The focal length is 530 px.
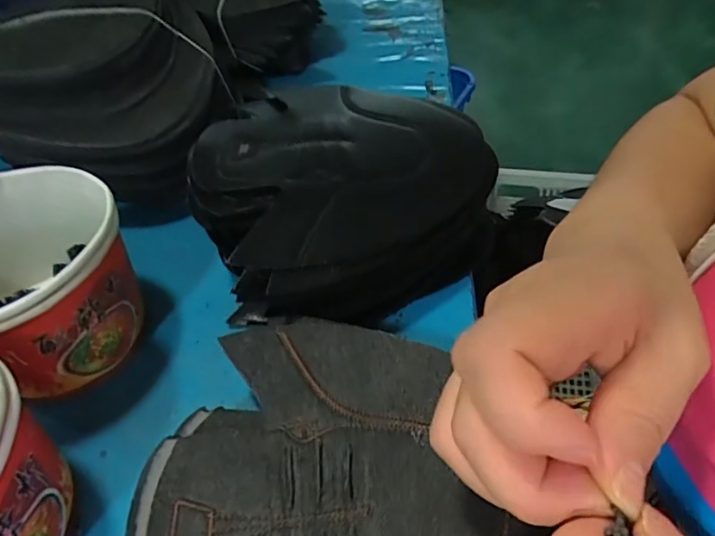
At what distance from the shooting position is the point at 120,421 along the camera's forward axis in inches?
11.79

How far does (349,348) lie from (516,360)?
0.129 m

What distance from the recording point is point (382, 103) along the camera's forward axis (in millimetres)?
384

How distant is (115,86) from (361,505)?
326 millimetres

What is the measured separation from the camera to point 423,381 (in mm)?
240

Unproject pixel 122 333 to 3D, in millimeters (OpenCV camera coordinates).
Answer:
(-139, 39, 310)

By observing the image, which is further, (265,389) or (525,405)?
(265,389)

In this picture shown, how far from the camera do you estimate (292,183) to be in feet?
1.011

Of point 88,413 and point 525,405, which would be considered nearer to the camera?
point 525,405

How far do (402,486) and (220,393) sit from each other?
0.440 feet

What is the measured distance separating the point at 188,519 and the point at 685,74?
2.802m

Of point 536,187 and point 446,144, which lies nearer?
point 446,144

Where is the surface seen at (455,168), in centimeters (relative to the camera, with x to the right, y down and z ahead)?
(6.4, -6.5, 34.4)

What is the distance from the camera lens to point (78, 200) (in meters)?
0.325

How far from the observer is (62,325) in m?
0.270

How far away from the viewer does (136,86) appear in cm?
37.9

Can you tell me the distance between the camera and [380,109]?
14.71 inches

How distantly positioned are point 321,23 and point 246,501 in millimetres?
578

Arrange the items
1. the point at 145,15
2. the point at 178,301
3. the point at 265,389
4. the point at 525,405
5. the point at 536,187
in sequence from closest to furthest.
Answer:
the point at 525,405, the point at 265,389, the point at 178,301, the point at 145,15, the point at 536,187

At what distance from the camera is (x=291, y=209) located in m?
0.298

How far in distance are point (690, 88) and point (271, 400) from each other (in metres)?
0.304

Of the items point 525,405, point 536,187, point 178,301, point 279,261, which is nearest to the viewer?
point 525,405

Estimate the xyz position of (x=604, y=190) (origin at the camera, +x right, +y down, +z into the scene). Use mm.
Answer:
(120, -38, 255)
